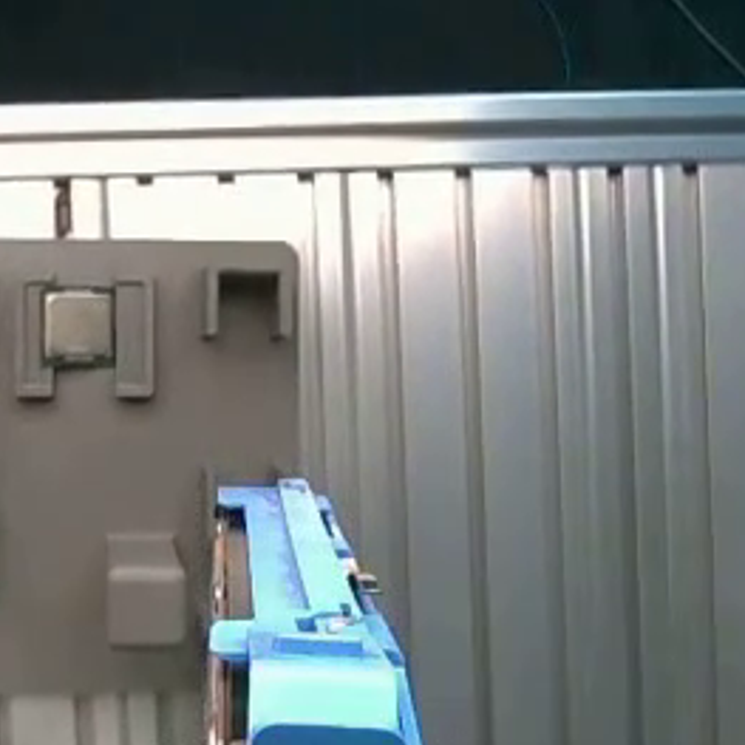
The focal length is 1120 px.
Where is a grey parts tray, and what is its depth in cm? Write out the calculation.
Pixel: (66, 395)
Opposite edges: (80, 242), (80, 692)
Span in the image = 692 − 242 = 450 px
Actual span ≈ 21.7 cm
Distance = focal length × actual span ÷ span in the image = 1120 × 21.7 ÷ 450 = 54.0 cm
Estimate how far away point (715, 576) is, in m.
0.572
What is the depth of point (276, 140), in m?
0.557
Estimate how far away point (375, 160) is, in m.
0.560
